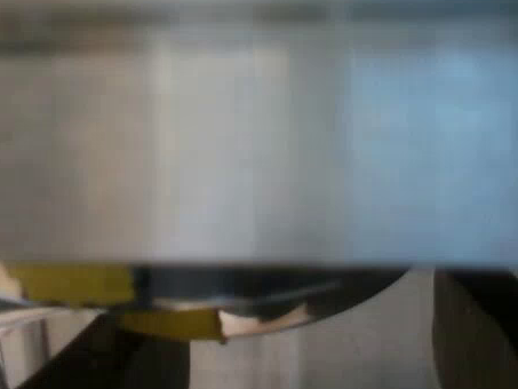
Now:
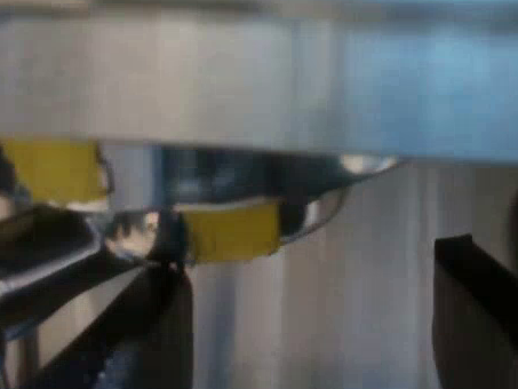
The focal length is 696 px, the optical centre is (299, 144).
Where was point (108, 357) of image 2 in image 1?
on the gripper
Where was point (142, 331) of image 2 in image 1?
on the gripper
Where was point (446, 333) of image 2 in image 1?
on the gripper
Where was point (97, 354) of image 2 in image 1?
on the gripper
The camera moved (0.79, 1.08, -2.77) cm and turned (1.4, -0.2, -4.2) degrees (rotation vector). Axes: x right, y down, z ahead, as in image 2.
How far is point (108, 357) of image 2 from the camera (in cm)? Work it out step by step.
Match in image 1: it moves with the camera, so can't triangulate
Depth by eye ≈ 8.4 cm
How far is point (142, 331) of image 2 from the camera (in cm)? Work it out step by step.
Match in image 1: it moves with the camera, so can't triangulate
Depth by eye ≈ 9.1 cm
